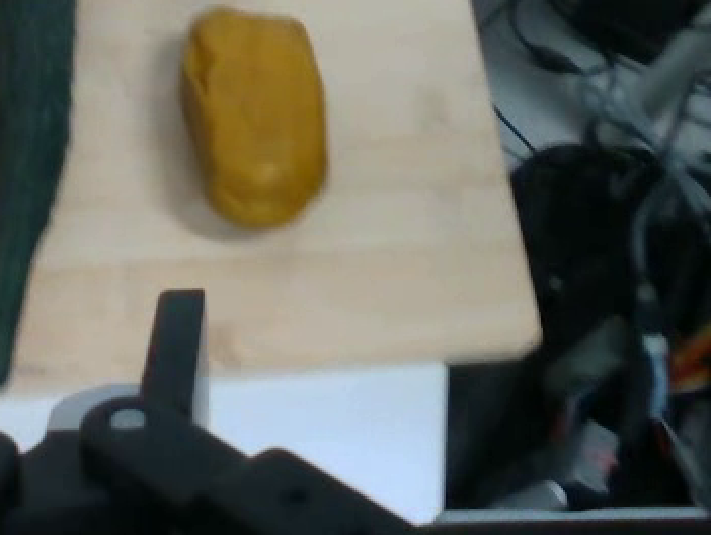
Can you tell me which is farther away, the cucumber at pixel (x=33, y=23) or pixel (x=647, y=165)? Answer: pixel (x=647, y=165)
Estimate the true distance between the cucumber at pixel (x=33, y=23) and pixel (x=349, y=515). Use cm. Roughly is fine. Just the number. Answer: 39
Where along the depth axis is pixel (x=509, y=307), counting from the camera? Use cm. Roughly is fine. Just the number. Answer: 51
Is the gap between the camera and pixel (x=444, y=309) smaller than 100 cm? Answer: yep
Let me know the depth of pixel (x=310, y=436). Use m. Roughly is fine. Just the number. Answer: 0.48
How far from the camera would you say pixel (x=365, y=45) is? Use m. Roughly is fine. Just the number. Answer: 0.54
